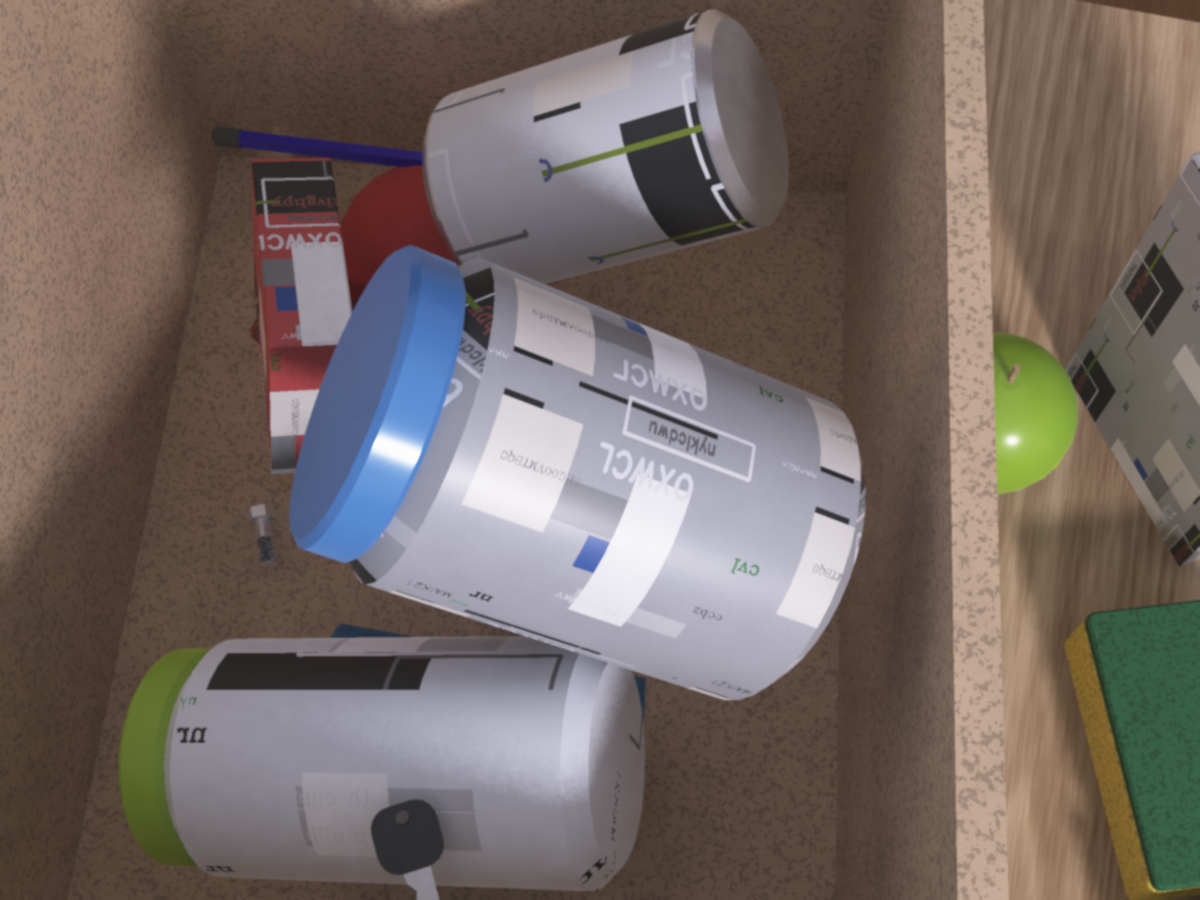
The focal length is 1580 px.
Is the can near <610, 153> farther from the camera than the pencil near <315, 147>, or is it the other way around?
The pencil, I'd say.

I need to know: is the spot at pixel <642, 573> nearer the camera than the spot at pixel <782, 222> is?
Yes

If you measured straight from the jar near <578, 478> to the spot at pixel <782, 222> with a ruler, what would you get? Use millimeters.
My estimate is 334 mm.

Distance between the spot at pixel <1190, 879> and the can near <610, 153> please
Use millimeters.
Around 316 mm, point to point.

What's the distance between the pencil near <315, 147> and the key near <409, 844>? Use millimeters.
About 306 mm.

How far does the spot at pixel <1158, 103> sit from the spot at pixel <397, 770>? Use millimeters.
Roughly 483 mm.

